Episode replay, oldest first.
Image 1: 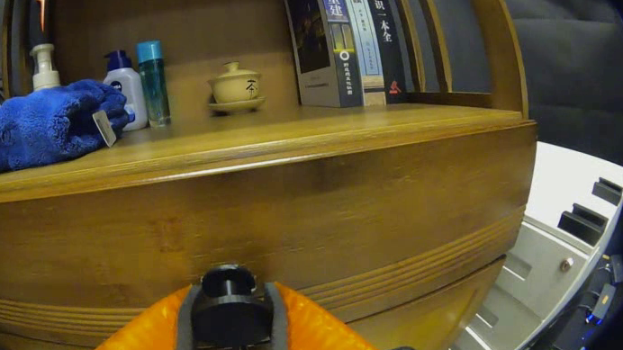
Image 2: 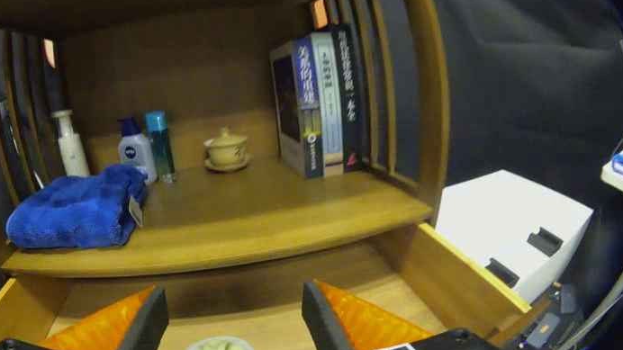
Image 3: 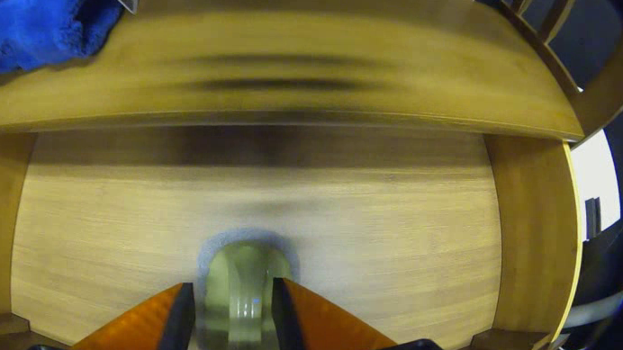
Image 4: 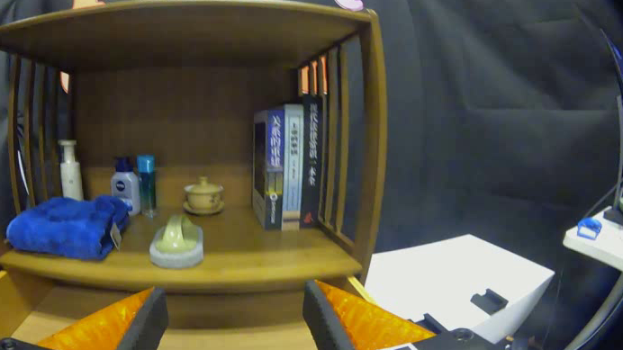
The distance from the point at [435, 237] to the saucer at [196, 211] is 105 cm.
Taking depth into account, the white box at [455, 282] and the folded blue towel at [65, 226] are 75 cm apart.
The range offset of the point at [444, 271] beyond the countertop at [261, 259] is 24 cm.
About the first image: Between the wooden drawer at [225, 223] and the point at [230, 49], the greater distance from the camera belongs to the point at [230, 49].
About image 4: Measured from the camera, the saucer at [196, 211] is 57 cm away.
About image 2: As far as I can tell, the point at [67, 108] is 42 cm from the camera.
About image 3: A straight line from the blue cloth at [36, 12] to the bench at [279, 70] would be 13 cm long.
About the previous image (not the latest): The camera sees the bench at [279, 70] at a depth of 14 cm.
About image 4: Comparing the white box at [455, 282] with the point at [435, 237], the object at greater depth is the point at [435, 237].
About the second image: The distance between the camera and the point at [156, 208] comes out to 38 cm.
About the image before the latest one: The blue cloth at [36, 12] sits 7 cm from the camera.
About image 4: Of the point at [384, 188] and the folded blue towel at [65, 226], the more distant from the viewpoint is the point at [384, 188].
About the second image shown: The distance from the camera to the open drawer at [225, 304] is 33 cm.
